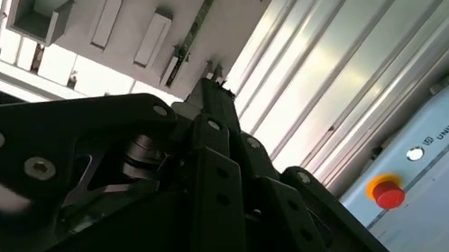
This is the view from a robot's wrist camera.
Q1. How wide is the red button @ [388, 194], so I know how far to open the claw?
A1. 1.2 inches

Q2. The red button @ [388, 194] or the grey holder @ [45, 29], which one's closer?
A2. the grey holder

